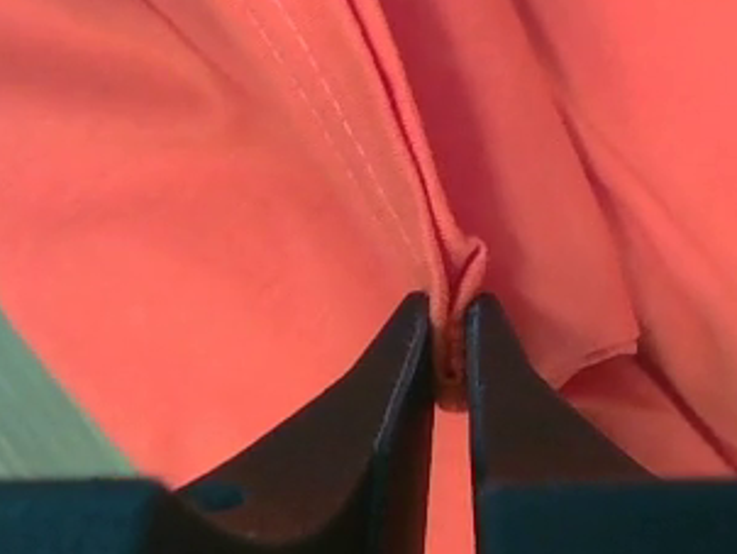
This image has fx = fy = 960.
Q: Does pixel x=333, y=408 fall at a range of less than 1.7 inches from the camera? Answer yes or no.
A: no
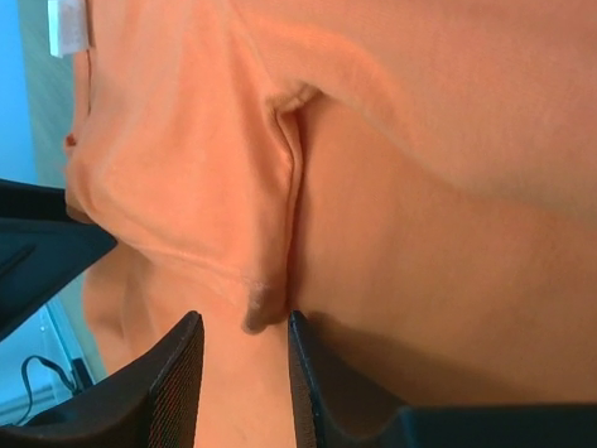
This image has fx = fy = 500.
Q: Does pixel x=466, y=381 fall at a range of less than 6 inches from the camera? Answer yes or no.
A: yes
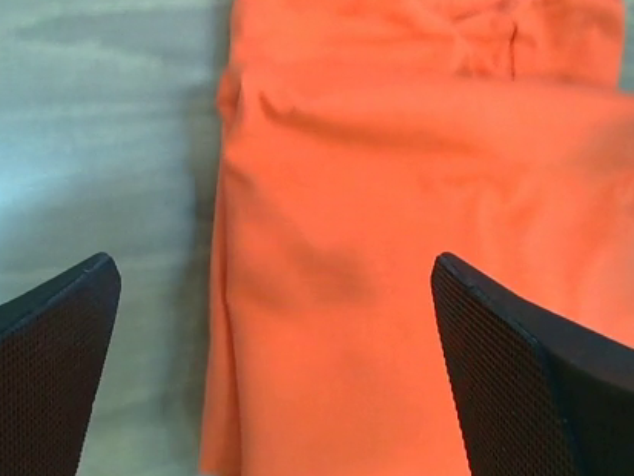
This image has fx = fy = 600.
Q: Does pixel x=508, y=257 fall at a range of less than 20 inches from the camera? Answer yes or no.
A: yes
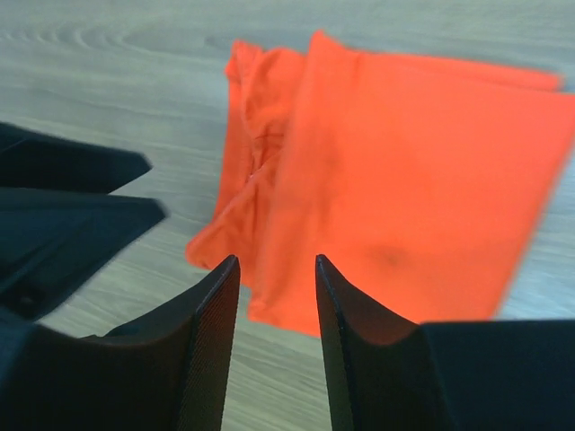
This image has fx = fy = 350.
Q: Does pixel x=401, y=183 fall at a range of less than 5 inches from the camera? Answer yes or no.
A: no
